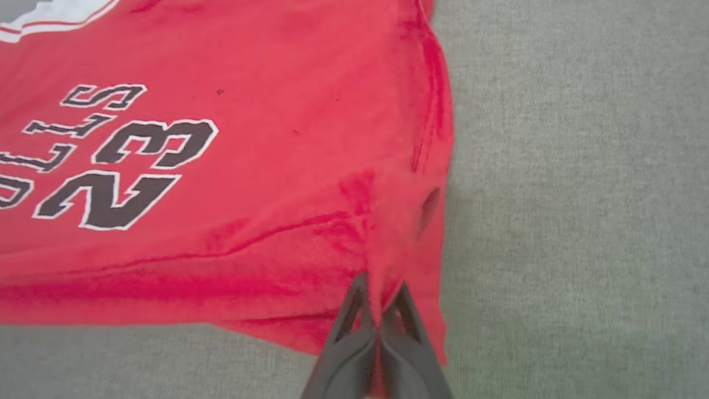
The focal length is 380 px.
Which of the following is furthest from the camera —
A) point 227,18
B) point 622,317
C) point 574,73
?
point 227,18

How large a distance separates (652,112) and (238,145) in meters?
0.230

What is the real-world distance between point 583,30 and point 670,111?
7.3 centimetres

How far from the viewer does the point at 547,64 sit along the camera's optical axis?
22.6 cm

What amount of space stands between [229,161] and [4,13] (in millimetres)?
430

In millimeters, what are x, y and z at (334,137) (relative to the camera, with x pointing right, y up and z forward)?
(-11, 35, 221)

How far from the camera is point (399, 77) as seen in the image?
23.2cm

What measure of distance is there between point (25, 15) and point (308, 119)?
0.331 m

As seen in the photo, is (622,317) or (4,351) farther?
(4,351)

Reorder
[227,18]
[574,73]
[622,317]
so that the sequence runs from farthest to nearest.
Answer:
[227,18] → [574,73] → [622,317]

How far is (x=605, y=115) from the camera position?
20.3 cm

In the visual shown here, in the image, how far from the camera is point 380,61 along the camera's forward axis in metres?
0.240

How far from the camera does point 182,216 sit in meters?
0.217

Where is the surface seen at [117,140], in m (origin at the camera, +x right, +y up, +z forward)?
(-0.154, 0.038, 0.262)

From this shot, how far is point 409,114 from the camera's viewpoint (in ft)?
0.713

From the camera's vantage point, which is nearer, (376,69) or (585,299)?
(585,299)

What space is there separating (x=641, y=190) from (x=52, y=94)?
400mm

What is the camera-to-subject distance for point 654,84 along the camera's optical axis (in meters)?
0.206

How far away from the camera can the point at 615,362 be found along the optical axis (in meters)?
0.151

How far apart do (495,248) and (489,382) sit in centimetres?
6.3

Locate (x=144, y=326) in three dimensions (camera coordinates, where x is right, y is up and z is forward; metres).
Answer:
(-0.116, -0.070, 0.210)

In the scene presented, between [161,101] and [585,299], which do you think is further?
[161,101]

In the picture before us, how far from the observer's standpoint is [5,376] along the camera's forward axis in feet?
0.727
